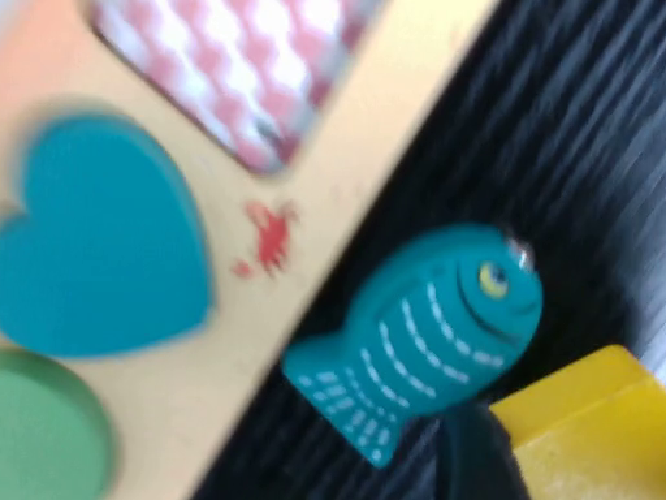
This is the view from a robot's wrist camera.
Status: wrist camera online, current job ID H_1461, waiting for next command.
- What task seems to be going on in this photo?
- Picking up a toy fish
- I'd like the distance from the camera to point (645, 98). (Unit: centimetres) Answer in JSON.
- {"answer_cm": 12.3}
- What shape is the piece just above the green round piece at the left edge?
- A heart
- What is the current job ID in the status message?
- H_1461
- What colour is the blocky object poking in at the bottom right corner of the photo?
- It is yellow.
